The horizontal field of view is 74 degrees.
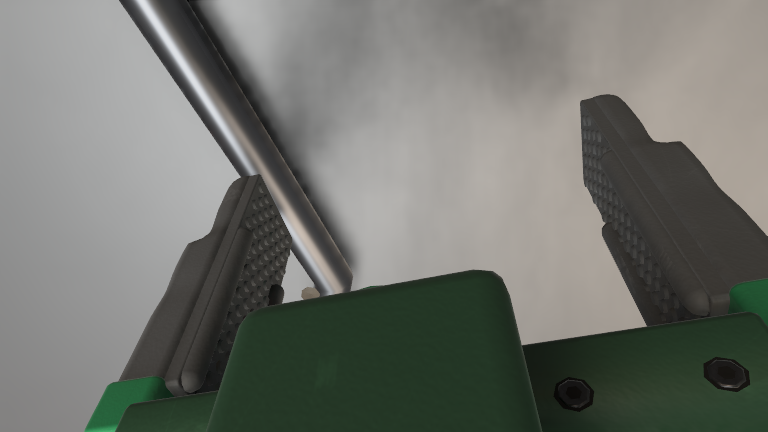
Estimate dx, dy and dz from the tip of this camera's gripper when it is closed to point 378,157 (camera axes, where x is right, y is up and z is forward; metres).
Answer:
(-0.013, 0.009, 0.026)

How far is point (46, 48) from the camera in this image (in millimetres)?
161

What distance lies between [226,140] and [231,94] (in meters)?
0.015

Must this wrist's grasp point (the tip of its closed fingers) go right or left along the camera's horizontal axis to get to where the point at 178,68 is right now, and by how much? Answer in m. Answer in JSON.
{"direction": "left", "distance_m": 0.071}

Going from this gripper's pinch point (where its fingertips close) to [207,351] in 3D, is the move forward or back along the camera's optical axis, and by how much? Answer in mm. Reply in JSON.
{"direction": "back", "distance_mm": 52}

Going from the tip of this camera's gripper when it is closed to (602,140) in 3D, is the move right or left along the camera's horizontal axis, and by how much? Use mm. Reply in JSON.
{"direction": "right", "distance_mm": 42}

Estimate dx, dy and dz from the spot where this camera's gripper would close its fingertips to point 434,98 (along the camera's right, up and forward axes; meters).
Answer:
(0.005, 0.027, 0.012)

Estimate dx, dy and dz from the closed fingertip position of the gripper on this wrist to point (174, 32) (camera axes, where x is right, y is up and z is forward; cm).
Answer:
(-7.0, 3.9, -1.5)

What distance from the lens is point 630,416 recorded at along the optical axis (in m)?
0.060

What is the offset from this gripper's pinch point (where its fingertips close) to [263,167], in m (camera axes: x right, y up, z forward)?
(-0.051, 0.004, 0.012)

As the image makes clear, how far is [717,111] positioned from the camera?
170 mm

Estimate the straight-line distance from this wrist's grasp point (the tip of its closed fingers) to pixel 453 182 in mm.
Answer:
35

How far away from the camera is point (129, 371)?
103 millimetres

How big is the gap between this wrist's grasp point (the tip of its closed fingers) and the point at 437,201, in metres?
0.038

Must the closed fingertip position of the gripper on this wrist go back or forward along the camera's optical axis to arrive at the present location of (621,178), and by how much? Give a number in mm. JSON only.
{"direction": "back", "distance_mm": 46}

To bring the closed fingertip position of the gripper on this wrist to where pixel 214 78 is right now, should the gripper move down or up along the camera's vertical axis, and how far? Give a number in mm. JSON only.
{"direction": "up", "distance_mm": 29}

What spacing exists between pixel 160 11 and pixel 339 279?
0.361ft

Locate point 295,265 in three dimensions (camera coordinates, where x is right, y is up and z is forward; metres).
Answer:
(-0.037, -0.021, 0.215)

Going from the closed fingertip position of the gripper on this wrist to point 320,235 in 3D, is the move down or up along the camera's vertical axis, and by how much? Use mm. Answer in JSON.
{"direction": "down", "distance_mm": 19}
